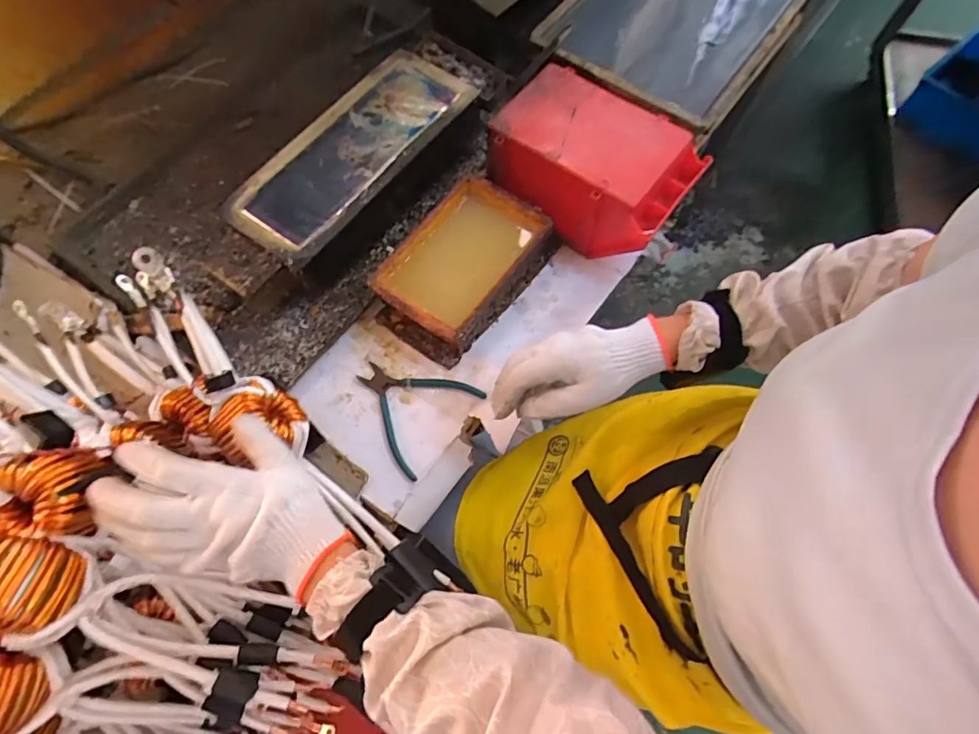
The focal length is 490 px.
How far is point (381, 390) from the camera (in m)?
0.573
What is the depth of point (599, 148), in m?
0.566
